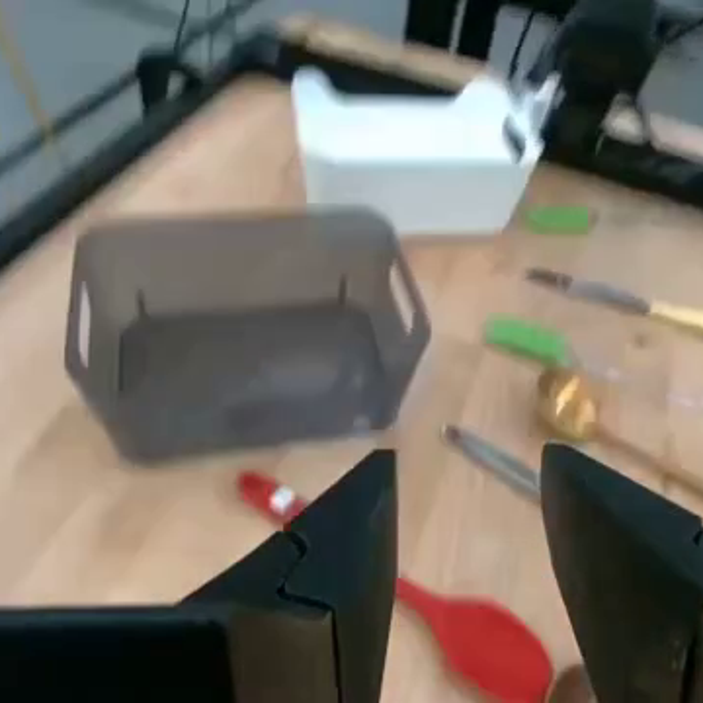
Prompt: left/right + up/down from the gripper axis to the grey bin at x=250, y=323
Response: Left by 122 mm / down by 76 mm.

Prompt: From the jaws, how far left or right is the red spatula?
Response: Right by 33 mm.

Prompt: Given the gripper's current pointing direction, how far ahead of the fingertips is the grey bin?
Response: 338 mm.

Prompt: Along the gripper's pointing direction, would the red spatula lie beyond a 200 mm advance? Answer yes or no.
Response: No.

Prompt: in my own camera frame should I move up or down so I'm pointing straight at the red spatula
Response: Down.

